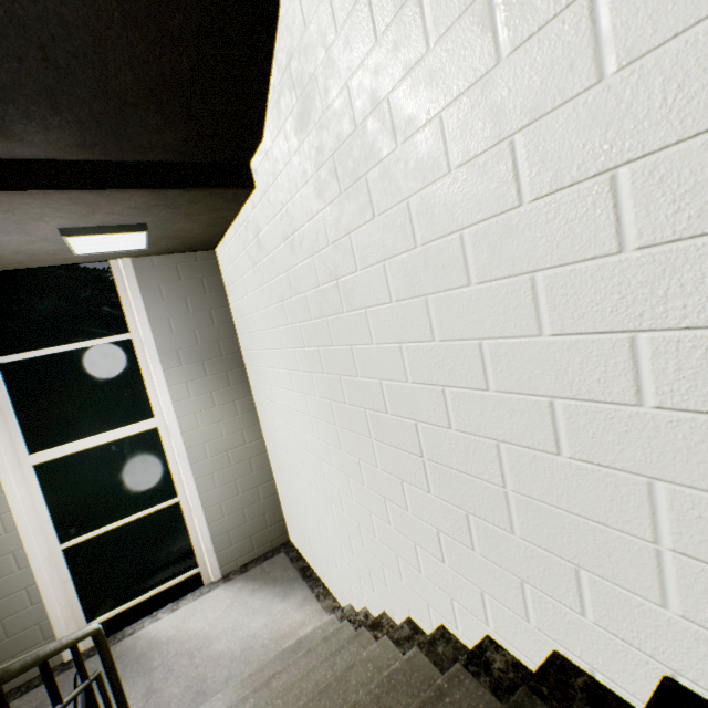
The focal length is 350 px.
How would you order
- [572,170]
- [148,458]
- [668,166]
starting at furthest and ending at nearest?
[148,458] → [572,170] → [668,166]

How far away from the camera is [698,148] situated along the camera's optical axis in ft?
1.98

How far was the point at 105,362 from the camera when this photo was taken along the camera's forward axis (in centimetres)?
339

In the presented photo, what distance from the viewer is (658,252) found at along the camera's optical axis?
0.68 metres

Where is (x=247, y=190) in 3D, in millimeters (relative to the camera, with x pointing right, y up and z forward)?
(-712, 1088, 2361)

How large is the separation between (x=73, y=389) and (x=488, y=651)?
12.3 feet

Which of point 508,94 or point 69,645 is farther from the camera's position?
point 69,645

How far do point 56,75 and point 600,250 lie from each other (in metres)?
2.08

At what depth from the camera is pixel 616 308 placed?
765 mm

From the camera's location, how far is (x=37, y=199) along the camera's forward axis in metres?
1.88

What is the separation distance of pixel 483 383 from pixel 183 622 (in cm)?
372

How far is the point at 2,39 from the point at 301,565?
413cm

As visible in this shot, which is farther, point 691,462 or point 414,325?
point 414,325

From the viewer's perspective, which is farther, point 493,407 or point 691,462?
point 493,407

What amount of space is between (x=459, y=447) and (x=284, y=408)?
6.54ft

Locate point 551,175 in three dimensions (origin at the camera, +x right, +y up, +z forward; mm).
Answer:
(452, 409, 810)

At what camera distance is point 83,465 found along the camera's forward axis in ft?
10.8

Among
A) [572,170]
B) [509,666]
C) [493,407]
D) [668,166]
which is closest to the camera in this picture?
[668,166]

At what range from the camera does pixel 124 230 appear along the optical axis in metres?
2.49

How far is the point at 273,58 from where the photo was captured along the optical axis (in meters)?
1.73

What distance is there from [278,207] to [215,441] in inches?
103

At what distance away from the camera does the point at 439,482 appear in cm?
145

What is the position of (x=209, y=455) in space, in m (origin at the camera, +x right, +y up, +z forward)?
(-1.50, -1.05, 3.69)
